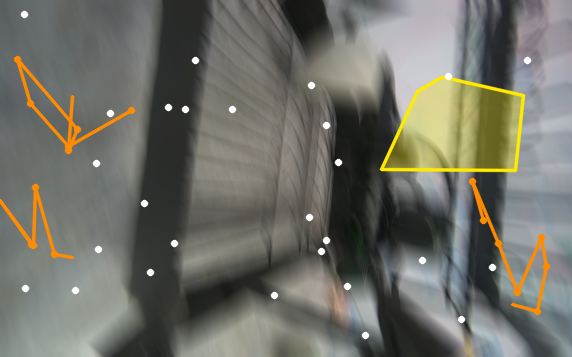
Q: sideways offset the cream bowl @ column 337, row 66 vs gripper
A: It's 0.062 metres to the right.
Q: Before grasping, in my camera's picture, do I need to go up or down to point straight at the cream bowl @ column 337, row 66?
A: Up, as the camera sees it.
